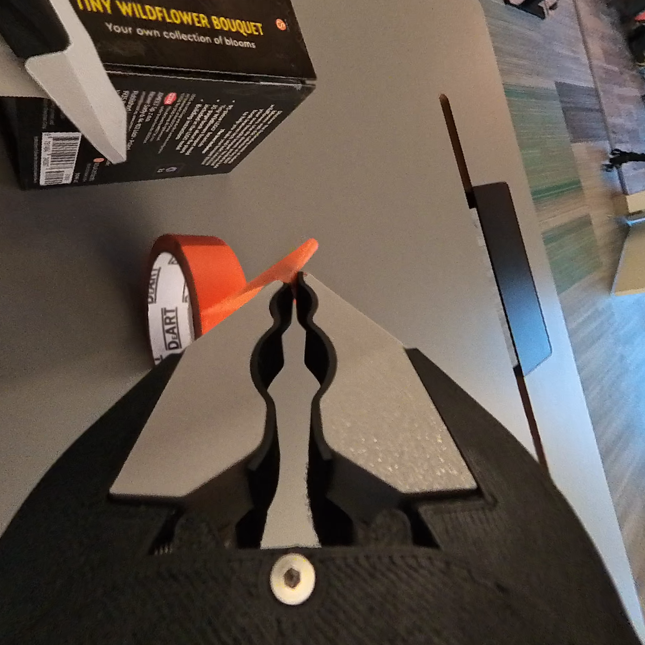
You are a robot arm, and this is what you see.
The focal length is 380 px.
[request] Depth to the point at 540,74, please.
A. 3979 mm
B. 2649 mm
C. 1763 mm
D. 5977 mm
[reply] B
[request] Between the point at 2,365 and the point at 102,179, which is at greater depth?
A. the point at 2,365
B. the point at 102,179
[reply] B
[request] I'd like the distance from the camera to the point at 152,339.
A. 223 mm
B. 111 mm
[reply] A
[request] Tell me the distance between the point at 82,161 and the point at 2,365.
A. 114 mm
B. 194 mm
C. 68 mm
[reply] A
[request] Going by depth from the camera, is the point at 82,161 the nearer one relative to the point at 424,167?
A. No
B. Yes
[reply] B
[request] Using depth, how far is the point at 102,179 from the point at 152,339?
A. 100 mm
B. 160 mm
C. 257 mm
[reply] A
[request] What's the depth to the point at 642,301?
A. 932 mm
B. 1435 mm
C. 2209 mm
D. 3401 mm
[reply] D
